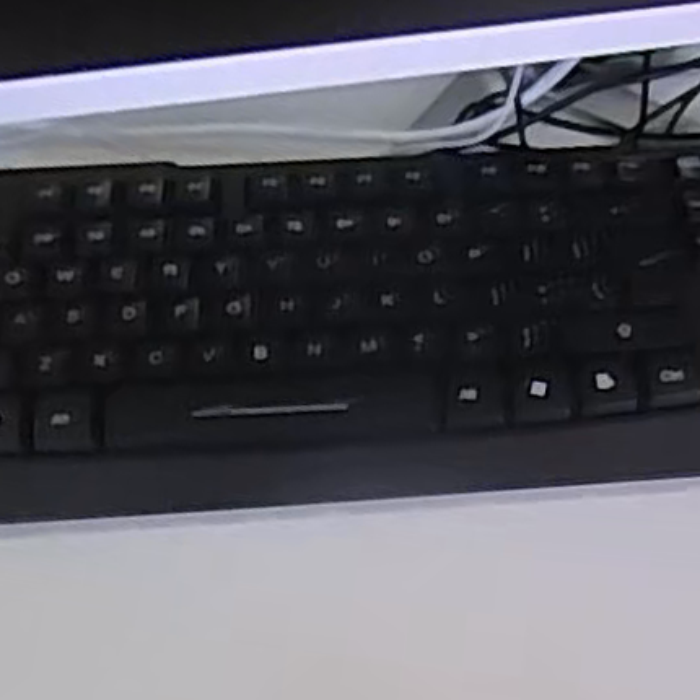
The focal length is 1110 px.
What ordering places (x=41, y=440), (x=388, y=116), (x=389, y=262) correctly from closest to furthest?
(x=41, y=440) → (x=389, y=262) → (x=388, y=116)

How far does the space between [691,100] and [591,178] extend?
0.296 feet

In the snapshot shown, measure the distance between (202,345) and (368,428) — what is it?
6.7cm

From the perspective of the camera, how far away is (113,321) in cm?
41.0

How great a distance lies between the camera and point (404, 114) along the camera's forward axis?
51.7 cm

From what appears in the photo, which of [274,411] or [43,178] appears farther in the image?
[43,178]

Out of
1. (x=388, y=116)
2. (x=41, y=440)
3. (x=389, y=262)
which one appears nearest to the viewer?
(x=41, y=440)

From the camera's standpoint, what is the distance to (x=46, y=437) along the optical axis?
384 mm

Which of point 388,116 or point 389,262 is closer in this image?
point 389,262

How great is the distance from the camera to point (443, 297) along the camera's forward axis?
41.2cm

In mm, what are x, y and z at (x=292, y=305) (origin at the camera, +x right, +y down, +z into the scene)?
(-21, -16, 413)

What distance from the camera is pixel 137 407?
1.277ft

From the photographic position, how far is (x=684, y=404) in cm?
38.9

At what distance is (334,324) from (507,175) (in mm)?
98

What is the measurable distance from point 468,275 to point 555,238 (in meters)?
0.039

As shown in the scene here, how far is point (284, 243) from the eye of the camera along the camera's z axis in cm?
42.8

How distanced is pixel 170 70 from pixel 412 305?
114 mm

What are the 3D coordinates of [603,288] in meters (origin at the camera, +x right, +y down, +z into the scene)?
(0.094, -0.023, 0.412)

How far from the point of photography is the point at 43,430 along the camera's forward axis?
0.385 m

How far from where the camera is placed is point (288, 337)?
1.327ft

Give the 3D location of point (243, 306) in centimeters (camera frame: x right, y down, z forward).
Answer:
(-3.8, -1.5, 41.3)

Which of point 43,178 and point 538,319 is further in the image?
point 43,178

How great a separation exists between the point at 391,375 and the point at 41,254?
0.140 m
